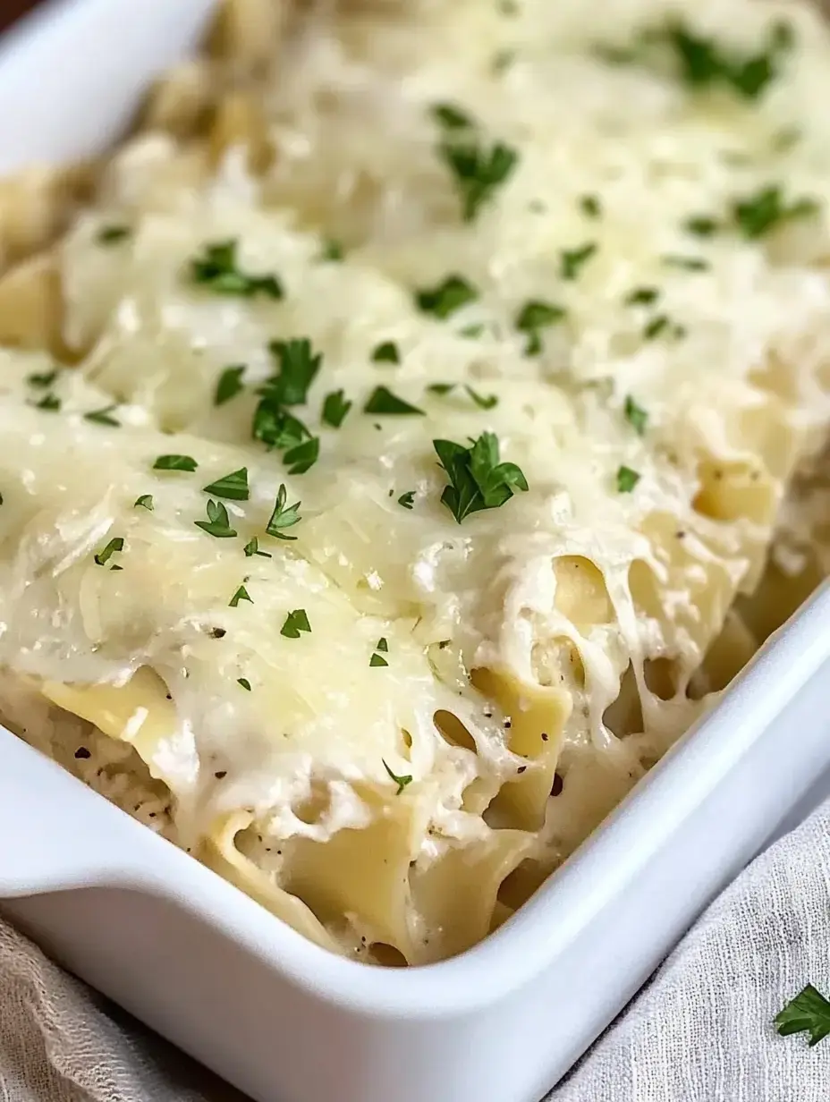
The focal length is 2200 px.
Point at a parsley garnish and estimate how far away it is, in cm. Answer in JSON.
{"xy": [229, 274], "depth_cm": 39.5}
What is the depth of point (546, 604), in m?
0.34
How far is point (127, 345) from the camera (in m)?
0.39
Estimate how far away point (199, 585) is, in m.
0.33
